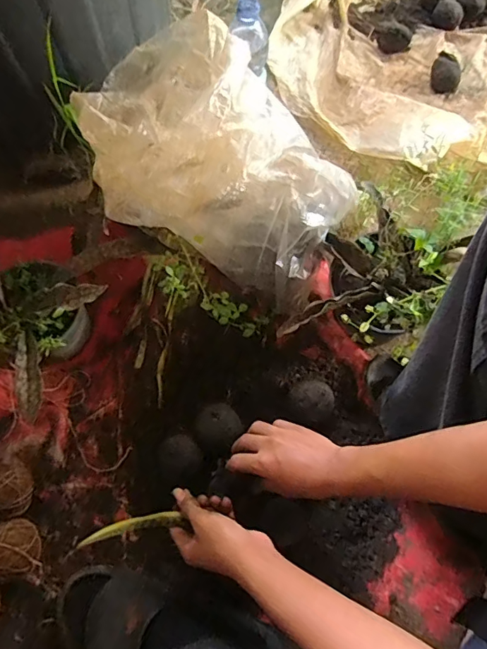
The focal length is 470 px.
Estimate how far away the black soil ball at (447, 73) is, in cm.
84.9
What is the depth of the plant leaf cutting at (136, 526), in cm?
50.6
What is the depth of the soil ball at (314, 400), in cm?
63.2
